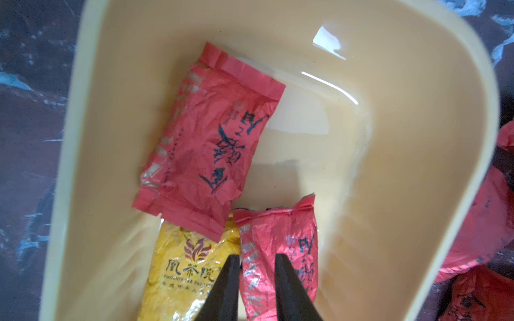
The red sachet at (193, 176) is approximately 49 millimetres in width.
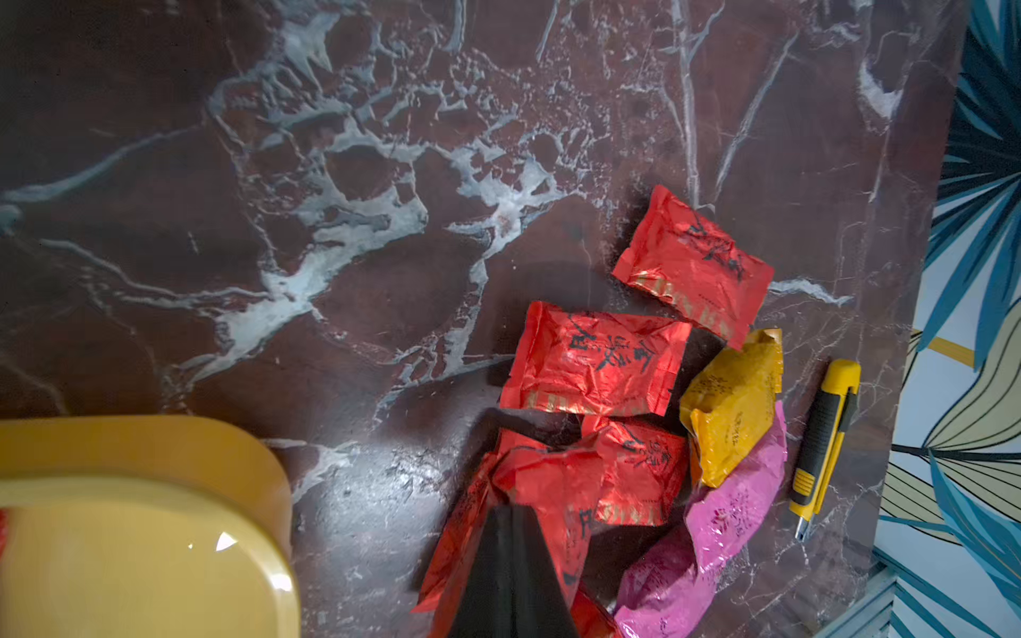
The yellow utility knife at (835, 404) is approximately 35 millimetres in width.
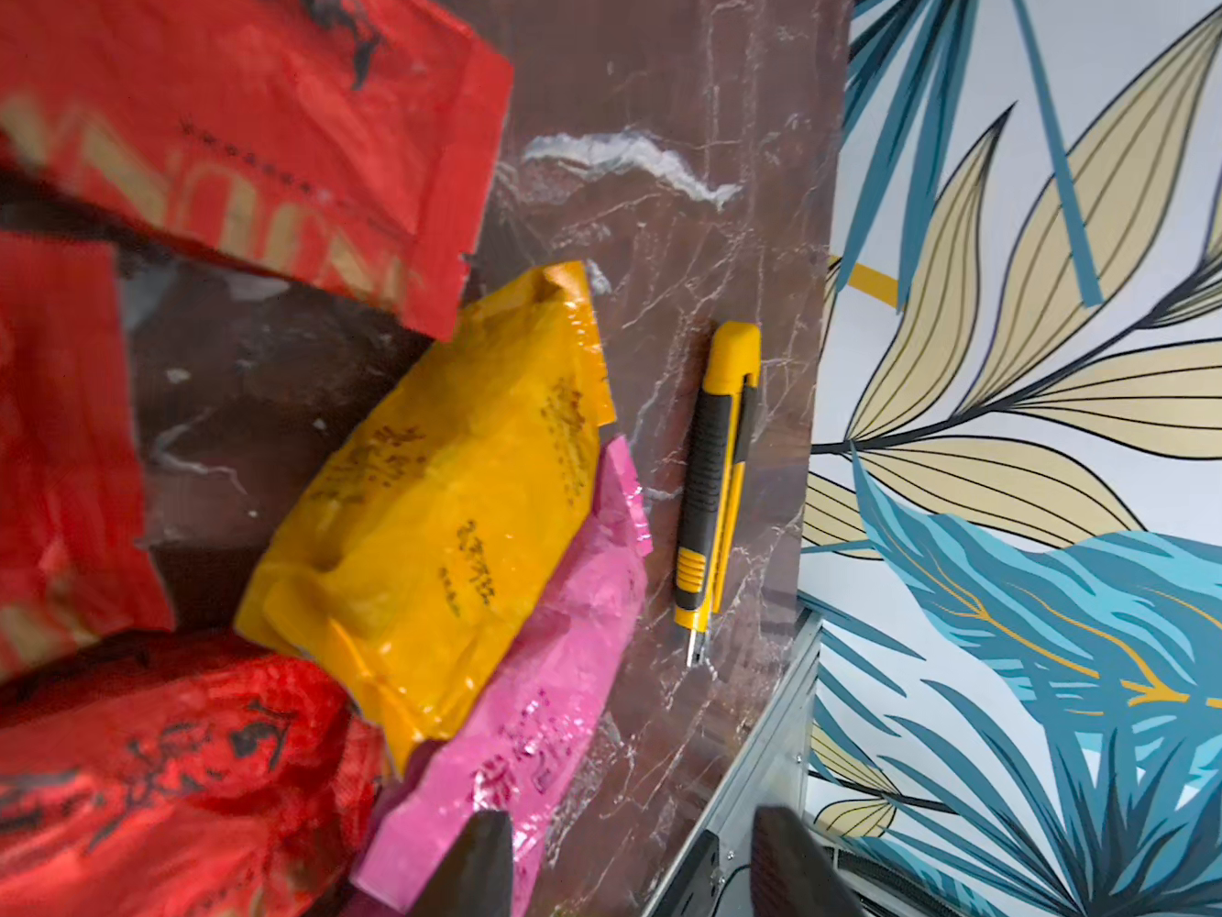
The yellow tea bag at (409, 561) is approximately 57 millimetres in width.
